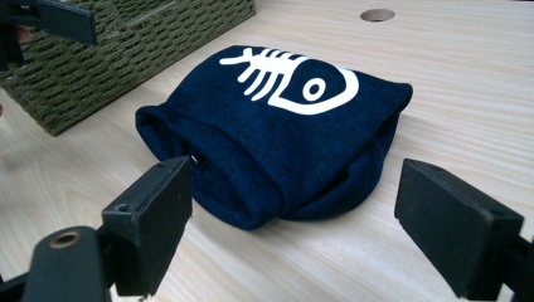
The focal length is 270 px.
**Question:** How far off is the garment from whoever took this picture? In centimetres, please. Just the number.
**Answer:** 21.0

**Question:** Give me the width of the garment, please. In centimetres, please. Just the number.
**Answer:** 20.1

